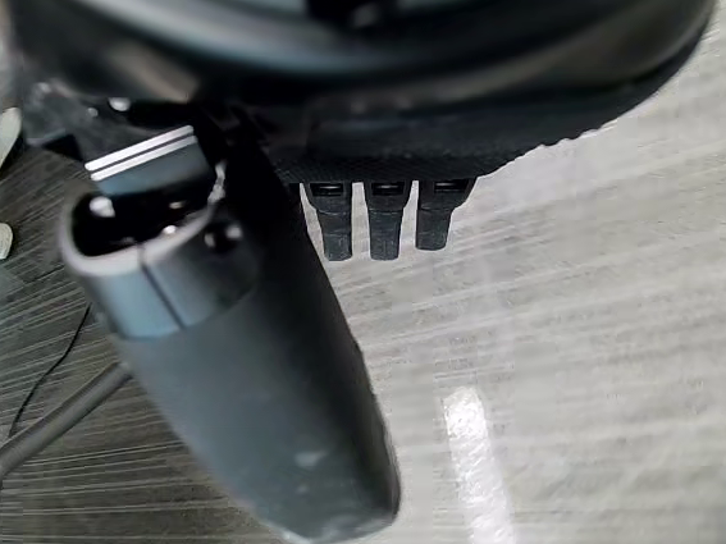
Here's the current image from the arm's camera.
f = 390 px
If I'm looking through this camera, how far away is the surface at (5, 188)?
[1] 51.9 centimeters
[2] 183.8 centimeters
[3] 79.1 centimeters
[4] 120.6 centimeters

[4]

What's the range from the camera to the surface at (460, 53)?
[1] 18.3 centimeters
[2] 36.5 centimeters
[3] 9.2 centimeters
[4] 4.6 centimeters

[4]

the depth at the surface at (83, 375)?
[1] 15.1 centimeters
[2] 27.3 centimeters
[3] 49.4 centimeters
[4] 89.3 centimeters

[4]

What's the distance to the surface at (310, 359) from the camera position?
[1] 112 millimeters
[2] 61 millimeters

[2]

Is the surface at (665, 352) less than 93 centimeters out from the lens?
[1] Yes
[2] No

[1]

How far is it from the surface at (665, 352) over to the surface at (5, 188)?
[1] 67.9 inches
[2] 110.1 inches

[1]

